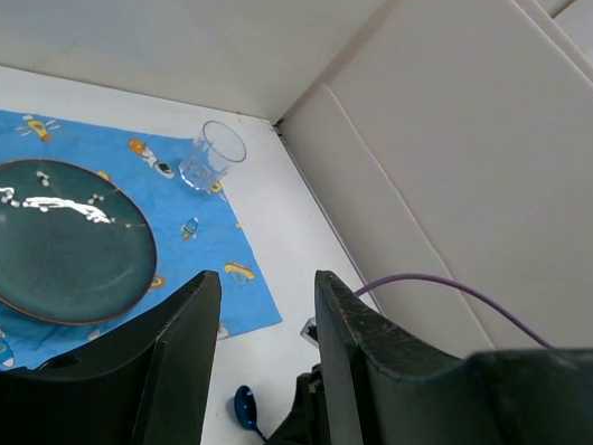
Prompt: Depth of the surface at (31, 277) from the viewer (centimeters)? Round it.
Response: The depth is 44 centimeters.

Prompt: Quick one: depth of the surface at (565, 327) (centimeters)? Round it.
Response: Around 78 centimeters.

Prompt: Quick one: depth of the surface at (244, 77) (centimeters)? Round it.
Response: Looks like 87 centimeters.

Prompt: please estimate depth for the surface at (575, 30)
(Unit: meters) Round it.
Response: Estimated at 1.47 meters.

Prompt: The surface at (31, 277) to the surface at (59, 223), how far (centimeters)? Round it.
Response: The distance is about 8 centimeters.

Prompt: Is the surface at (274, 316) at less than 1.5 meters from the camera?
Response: Yes.

